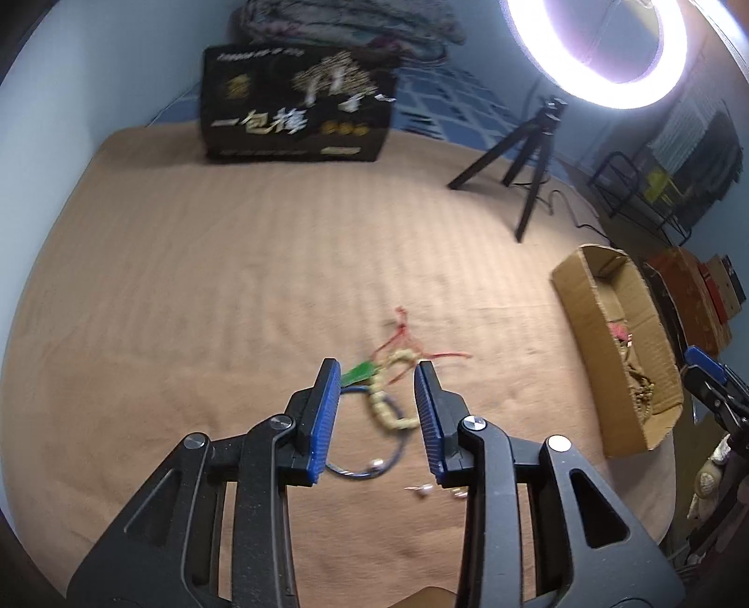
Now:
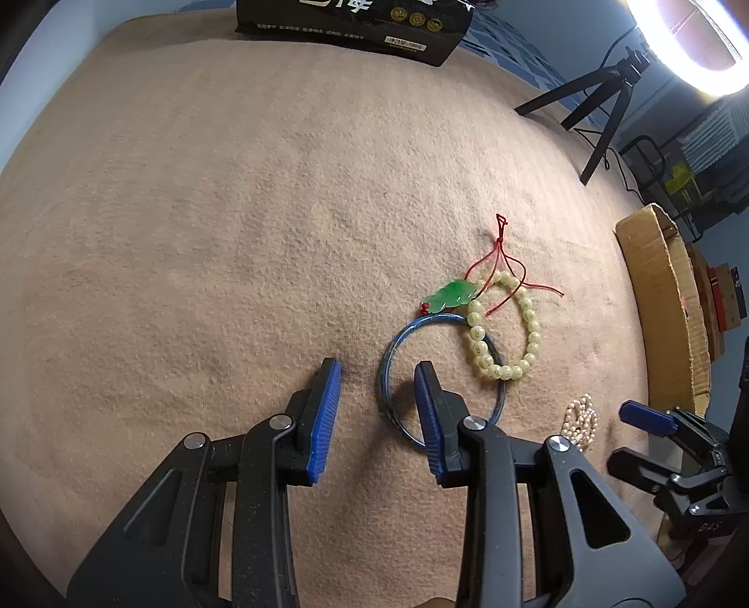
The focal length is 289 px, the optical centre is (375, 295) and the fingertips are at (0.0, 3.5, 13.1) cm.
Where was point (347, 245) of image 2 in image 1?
[287, 345]
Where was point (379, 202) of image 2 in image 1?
[309, 312]
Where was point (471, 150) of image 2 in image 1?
[388, 249]
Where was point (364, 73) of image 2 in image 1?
[305, 191]
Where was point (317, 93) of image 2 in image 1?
[266, 222]
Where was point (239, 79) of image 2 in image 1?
[209, 212]
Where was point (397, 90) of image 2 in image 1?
[330, 204]
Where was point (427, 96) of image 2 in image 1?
[356, 203]
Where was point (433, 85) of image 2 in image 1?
[364, 187]
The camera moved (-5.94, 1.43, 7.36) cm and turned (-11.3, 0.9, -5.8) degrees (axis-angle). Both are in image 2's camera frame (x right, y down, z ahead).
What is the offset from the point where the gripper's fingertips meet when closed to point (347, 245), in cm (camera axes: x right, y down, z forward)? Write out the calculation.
Match in image 1: (287, 345)
Lens distortion: too large to triangulate
Depth ≈ 14.0 cm
Right of the camera = (x - centre x) · depth / focal length = (347 - 375) · 14.0 / 289 = -1.4 cm
Down from the camera = (y - centre y) · depth / focal length = (245 - 295) · 14.0 / 289 = -2.4 cm
From the fingertips = (right, down, depth) - fingertips = (-1.4, -2.4, 14.0) - (0.0, 3.5, 13.1) = (-1.4, -5.9, 0.9) cm
Between the fingers? no
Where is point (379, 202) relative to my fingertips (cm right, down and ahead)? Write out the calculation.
Match in image 1: (309, 312)
Lens distortion: small
Corrected for the turn = (309, 312) rotated by (11.3, -0.9, 5.8) degrees = (305, 248)
Shift in x = 305 - 379 = -74 px
Pixels from centre = 305 - 375 = -70 px
Depth = (focal length · move right - pixels from centre · move ahead) / shift = (289 · (-5.94) - (-70) · 7.36) / (-74) = (-1716.66 - (-515.2)) / (-74) = -1201.46 / (-74) = 16.2 cm
Right of the camera ≈ 0.3 cm
Down from the camera ≈ -5.4 cm
From the fingertips = (right, down, depth) - fingertips = (0.3, -5.4, 16.2) - (0.0, 3.5, 13.1) = (0.3, -8.9, 3.1) cm
Between the fingers? no
